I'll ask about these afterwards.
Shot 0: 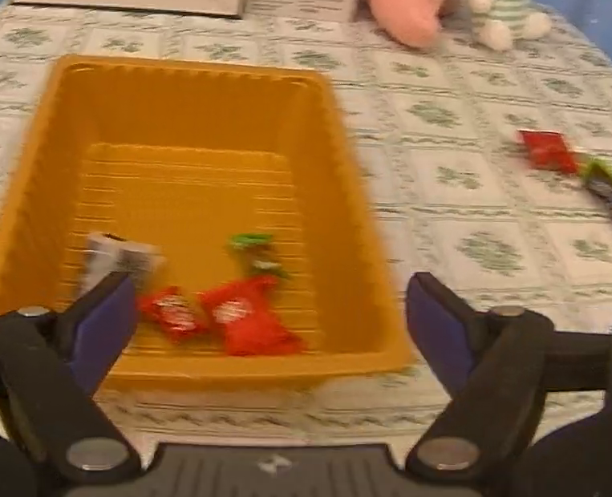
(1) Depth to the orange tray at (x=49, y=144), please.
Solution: Approximately 35.8 centimeters
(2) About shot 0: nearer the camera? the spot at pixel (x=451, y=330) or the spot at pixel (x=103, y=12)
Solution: The spot at pixel (x=451, y=330)
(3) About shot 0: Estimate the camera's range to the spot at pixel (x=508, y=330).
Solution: Approximately 9.8 centimeters
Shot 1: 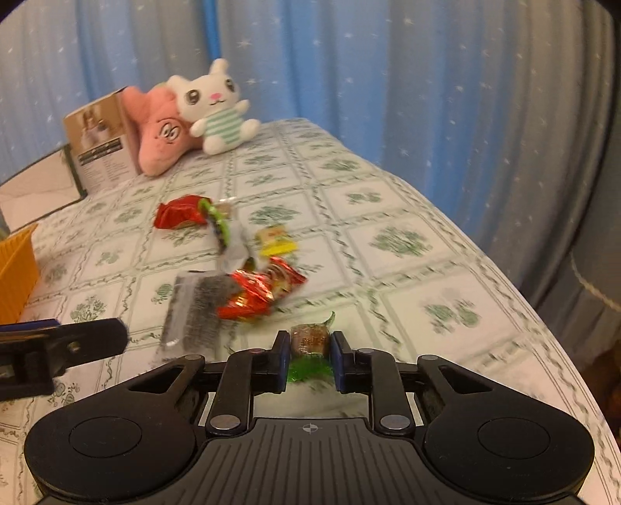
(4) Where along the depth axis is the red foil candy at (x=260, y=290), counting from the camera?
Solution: Approximately 18.8 centimeters
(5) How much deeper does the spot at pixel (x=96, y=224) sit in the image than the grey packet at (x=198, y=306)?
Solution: Approximately 15.7 centimeters
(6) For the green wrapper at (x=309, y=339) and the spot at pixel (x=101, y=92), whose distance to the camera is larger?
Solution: The spot at pixel (x=101, y=92)
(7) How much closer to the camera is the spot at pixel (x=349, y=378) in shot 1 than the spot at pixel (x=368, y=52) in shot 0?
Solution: 53.1 centimeters
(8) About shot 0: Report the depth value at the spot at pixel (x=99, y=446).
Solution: Approximately 6.5 centimeters
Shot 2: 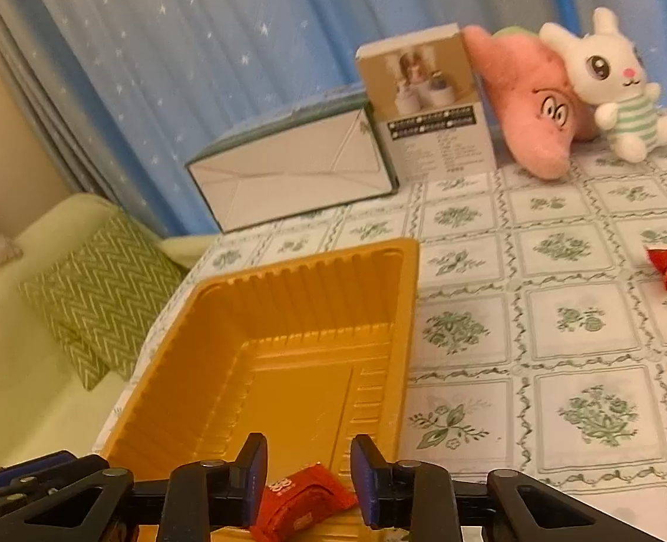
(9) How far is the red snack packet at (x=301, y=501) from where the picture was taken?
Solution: Approximately 22.5 centimeters
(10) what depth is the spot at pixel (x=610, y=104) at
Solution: Approximately 41.4 centimeters
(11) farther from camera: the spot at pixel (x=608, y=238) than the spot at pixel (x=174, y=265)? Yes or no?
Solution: No
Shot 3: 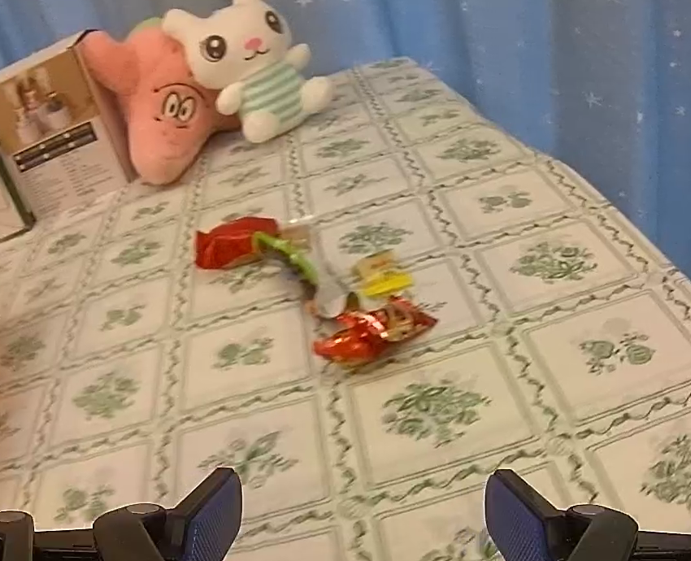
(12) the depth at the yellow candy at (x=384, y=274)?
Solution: Approximately 38.8 centimeters
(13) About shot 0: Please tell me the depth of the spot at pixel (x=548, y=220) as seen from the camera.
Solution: Approximately 47.3 centimeters
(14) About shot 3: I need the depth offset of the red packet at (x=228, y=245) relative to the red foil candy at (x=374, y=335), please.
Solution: Approximately 12.5 centimeters
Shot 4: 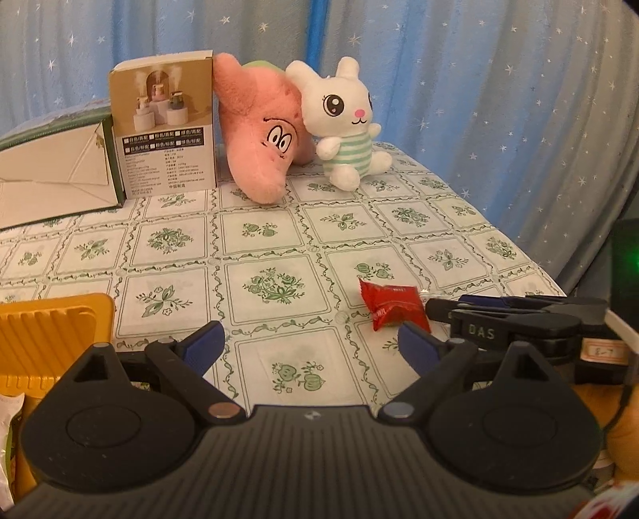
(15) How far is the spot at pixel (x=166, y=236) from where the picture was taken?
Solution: Approximately 30.2 centimeters
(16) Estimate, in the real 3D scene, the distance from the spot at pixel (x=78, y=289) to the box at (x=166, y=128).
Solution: Approximately 21.5 centimeters
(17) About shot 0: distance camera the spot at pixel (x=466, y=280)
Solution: Approximately 41.3 centimeters
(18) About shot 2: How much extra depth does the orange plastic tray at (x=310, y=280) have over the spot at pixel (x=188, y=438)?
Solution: Approximately 5.1 centimeters
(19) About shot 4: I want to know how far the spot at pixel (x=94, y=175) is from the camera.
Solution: Approximately 29.4 centimeters
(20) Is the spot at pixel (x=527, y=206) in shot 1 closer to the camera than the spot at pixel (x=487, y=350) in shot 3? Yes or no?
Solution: No
